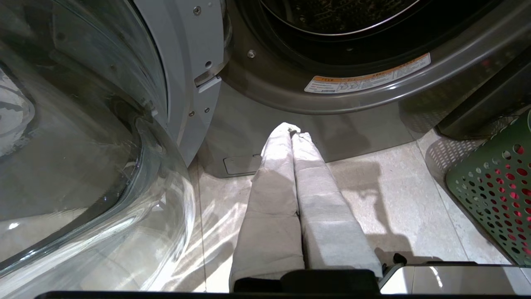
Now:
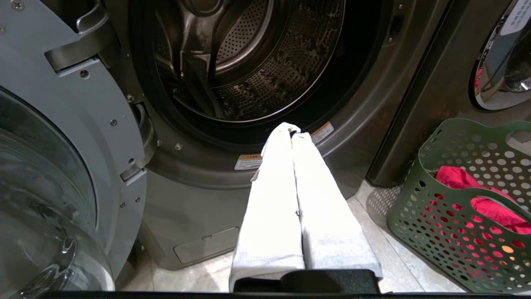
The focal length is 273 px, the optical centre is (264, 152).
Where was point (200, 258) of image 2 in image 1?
[245, 172]
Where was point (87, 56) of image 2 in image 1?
out of view
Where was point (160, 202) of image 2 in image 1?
[221, 113]
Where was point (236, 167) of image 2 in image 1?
[306, 89]
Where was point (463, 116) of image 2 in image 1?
out of view
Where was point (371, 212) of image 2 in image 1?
[429, 162]
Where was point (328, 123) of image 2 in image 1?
[427, 55]
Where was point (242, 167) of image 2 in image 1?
[313, 90]
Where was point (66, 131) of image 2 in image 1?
[145, 13]
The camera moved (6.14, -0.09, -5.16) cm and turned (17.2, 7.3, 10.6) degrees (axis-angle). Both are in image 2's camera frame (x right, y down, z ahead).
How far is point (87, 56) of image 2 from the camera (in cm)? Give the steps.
In image 1: out of view, so can't triangulate
Depth ≈ 25.6 cm
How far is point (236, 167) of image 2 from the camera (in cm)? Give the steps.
In image 1: (306, 89)
Lens distortion: small
Without the rotation = (306, 89) rotated by (-17.2, -7.3, -10.6) degrees = (266, 169)
Shift in x = 266 - 236 = 30 px
Pixels from centre = 266 - 264 = 2 px
Depth = (focal length * move right - pixels from centre * move ahead) / shift = (273 * 6.14 - 2 * (-5.16)) / 30 = (1676.22 - (-10.32)) / 30 = 1686.54 / 30 = 56.2 cm
